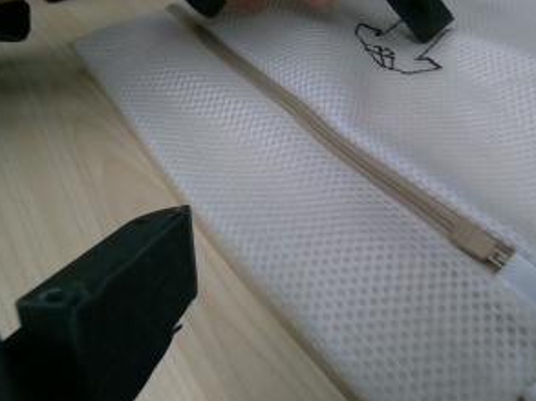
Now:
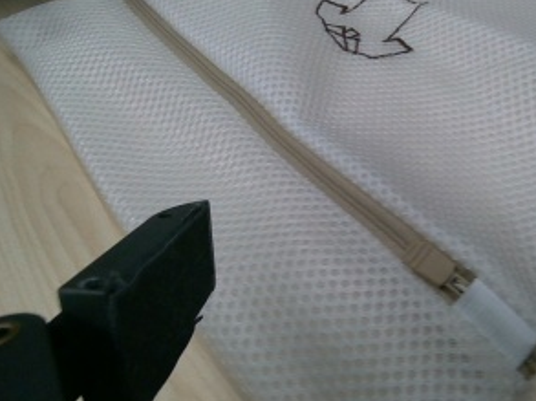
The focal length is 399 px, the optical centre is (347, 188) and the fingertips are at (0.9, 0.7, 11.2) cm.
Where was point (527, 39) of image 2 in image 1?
out of view
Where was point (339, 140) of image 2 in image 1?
[384, 140]
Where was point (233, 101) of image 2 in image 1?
[287, 107]
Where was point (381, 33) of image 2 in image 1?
[413, 53]
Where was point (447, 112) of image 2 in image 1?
[476, 119]
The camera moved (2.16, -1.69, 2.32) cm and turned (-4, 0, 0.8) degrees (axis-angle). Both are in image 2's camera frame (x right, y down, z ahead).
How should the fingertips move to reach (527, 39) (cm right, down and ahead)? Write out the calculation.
In image 1: out of view, so can't triangulate
Estimated depth ≈ 20.5 cm
Right of the camera ≈ 9.4 cm
Down from the camera ≈ -7.7 cm
From the fingertips = (right, down, depth) − fingertips = (9.4, -7.7, 20.5) − (0.9, 0.7, 11.2) = (8.5, -8.4, 9.3) cm
If I closed now, would that point be between the fingertips? no
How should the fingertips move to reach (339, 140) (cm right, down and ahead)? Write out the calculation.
In image 1: (384, 140)
Lens distortion: small
With the camera's turn undone = (384, 140) rotated by (4, 0, -0.8) degrees = (384, 111)
Parallax in x = 384 − 339 = 45 px
Pixels from centre = 384 − 347 = 37 px
Depth = (focal length × move right − pixels from centre × move ahead) ÷ parallax = (399 × 2.16 − 37 × 2.32) ÷ 45 = (861.84 − 85.84) ÷ 45 = 776 ÷ 45 = 17.2 cm
Right of the camera = (x − centre x) × depth ÷ focal length = (339 − 347) × 17.2 ÷ 399 = -0.3 cm
Down from the camera = (y − centre y) × depth ÷ focal length = (140 − 188) × 17.2 ÷ 399 = -2.1 cm
From the fingertips = (right, down, depth) − fingertips = (-0.3, -2.1, 17.2) − (0.9, 0.7, 11.2) = (-1.2, -2.8, 6.0) cm
If I closed now, would that point be between the fingertips? no
